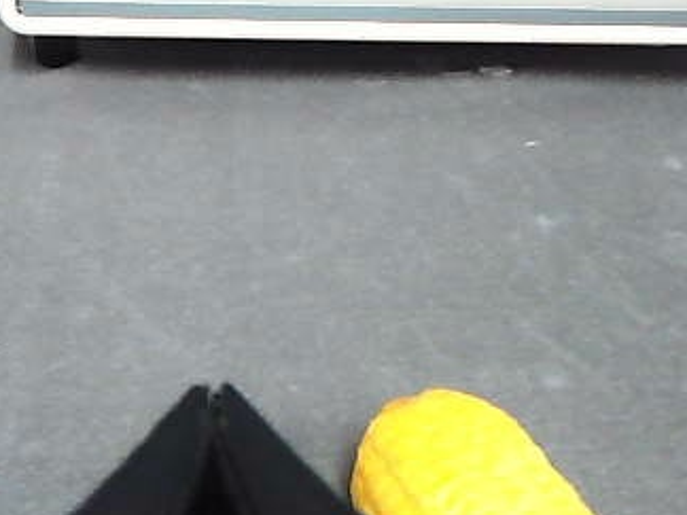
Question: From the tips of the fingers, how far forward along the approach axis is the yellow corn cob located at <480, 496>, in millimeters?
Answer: 66

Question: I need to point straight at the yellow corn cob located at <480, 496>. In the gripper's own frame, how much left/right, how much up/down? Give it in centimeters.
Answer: 6 to the right and 5 down

